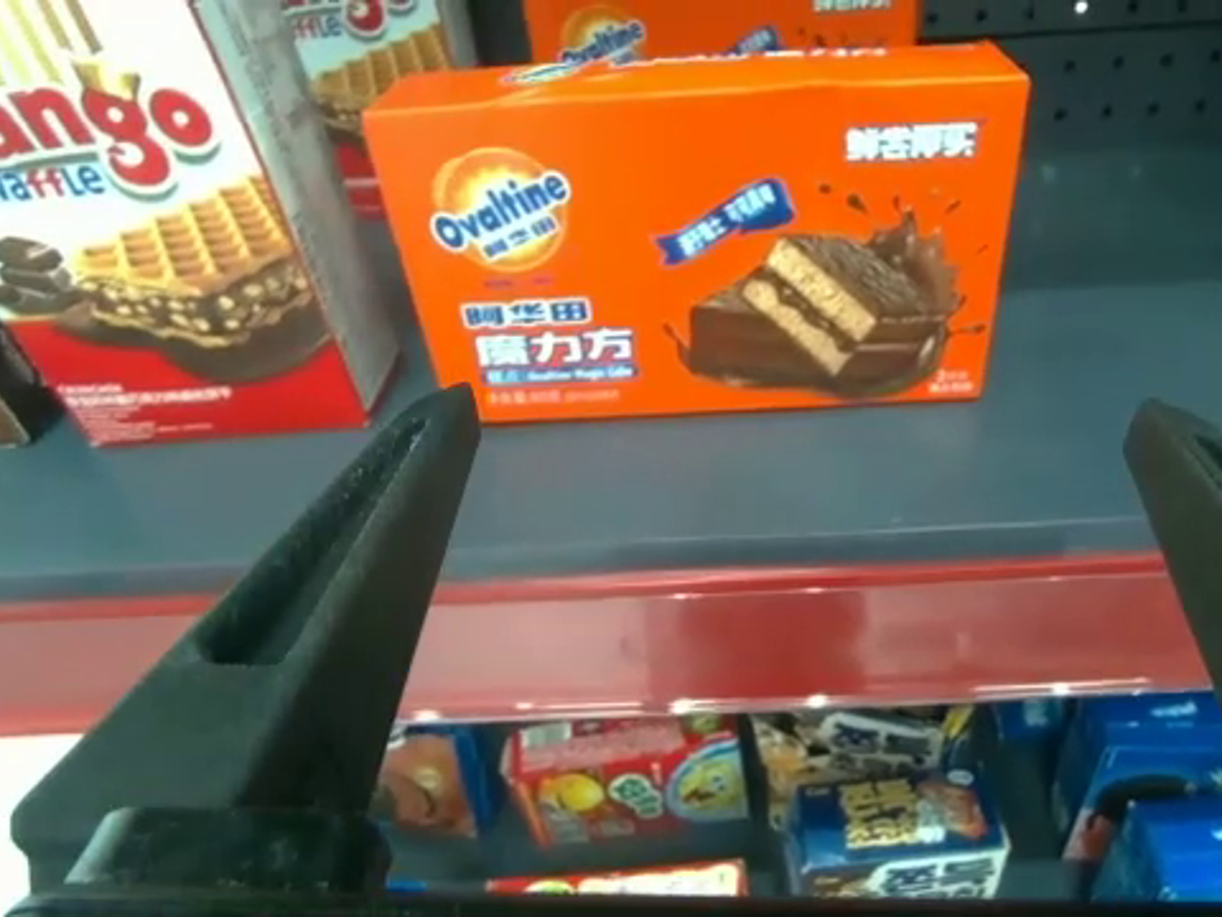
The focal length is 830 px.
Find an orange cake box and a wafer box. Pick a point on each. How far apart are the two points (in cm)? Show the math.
Orange cake box: pixel (698, 230), depth ≈ 23.4 cm
Wafer box: pixel (370, 42), depth ≈ 35.4 cm
Offset across the image ≈ 18.7 cm
Depth offset = 35.4 − 23.4 = 12.0 cm
Distance = √(offset across the image² + depth offset²) = √(18.7² + 12.0²) = 22.2 cm
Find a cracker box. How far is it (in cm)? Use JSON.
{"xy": [138, 212], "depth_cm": 22.3}
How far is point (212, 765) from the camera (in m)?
0.068
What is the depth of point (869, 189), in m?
0.227
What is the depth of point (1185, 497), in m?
0.109
